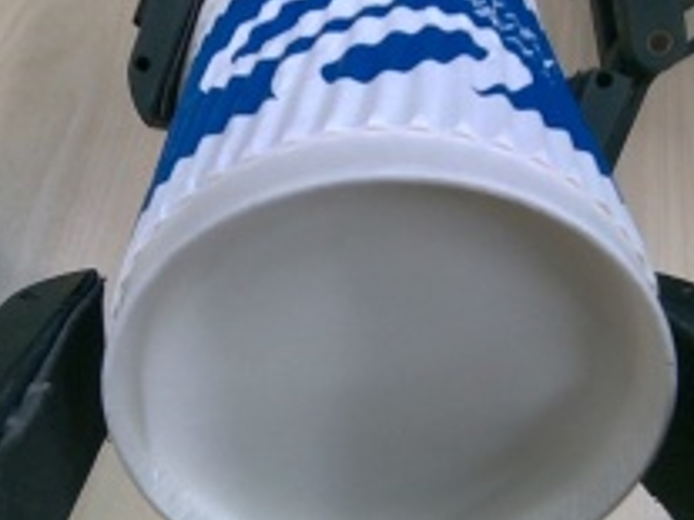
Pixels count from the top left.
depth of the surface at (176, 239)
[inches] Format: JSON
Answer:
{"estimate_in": 2.5}
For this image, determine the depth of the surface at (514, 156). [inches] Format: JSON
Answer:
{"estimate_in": 2.5}
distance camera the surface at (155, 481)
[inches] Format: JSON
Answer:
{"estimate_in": 3.0}
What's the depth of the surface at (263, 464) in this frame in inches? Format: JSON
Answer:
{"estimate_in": 3.1}
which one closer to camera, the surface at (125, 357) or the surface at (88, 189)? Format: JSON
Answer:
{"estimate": "surface at (125, 357)"}
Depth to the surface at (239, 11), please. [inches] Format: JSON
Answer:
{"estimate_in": 3.4}
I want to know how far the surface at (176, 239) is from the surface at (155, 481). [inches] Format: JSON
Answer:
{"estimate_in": 1.2}
